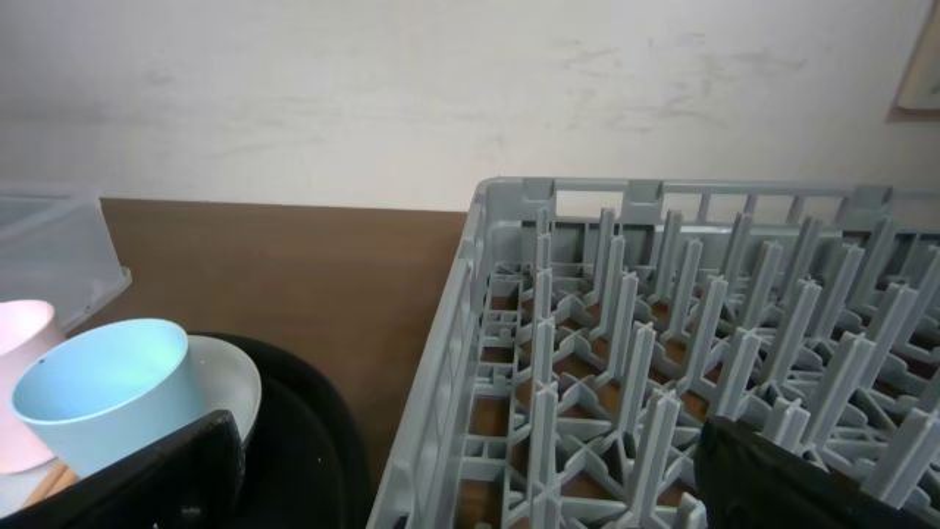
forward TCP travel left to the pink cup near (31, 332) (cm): 17
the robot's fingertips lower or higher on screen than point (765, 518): higher
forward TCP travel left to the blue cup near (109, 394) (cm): 14
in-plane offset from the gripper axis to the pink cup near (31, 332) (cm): left 26, down 9
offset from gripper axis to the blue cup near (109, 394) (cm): left 20, down 11
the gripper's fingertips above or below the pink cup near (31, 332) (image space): below
